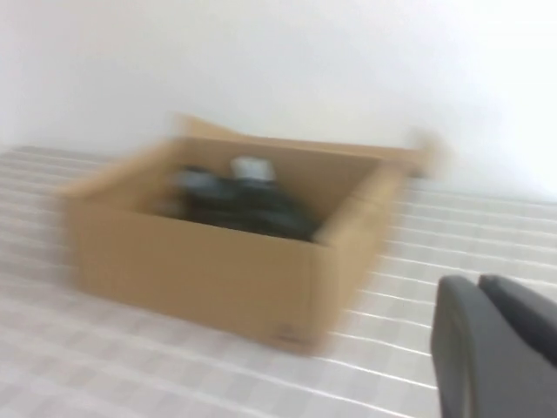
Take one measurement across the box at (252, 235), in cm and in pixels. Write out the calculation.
Physical size ≈ 34.7 cm
Edge pixels: (64, 215), (382, 250)
Size in pixels = sqrt((382 - 64)^2 + (250 - 215)^2) = 320 px
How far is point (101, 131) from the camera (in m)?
1.061
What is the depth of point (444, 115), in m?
0.764
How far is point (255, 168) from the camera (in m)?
0.635
